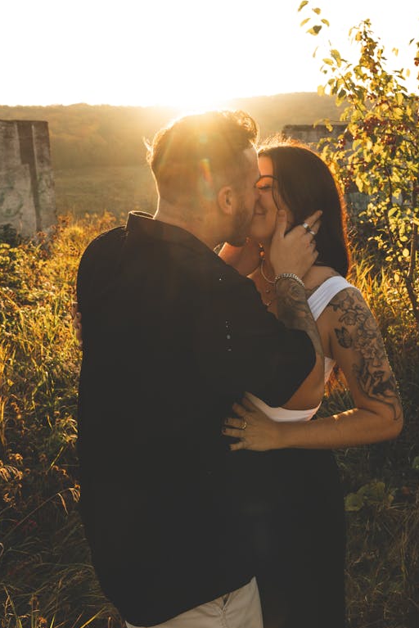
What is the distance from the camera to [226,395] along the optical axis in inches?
58.1

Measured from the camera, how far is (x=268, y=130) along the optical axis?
35.7 m

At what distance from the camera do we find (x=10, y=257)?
27.2 feet

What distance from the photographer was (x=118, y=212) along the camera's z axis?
826 inches

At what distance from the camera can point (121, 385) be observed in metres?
1.51

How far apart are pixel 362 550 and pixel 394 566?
0.78ft

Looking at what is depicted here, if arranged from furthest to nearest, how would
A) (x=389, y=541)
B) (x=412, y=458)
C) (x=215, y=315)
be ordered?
1. (x=412, y=458)
2. (x=389, y=541)
3. (x=215, y=315)

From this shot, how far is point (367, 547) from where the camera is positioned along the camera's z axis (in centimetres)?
332

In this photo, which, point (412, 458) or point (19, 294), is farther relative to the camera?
point (19, 294)

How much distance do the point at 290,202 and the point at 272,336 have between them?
0.80m

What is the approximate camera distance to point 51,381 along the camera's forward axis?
4.33 meters

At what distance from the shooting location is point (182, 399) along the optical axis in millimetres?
1461

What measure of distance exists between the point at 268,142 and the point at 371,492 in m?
2.27

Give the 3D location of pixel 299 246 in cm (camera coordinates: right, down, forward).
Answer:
(30, -23, 198)

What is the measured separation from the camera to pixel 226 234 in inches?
68.0

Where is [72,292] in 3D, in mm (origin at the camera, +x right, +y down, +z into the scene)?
(-1532, -242, 6638)

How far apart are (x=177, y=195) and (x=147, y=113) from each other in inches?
1931

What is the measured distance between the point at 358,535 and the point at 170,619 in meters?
2.12

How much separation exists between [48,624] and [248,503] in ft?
5.54

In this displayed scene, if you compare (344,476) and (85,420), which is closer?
(85,420)

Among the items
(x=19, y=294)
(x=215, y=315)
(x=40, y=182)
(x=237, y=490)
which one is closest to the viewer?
(x=215, y=315)

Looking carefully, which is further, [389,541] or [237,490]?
[389,541]

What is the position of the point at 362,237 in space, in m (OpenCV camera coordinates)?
(2.18, -1.09, 8.28)
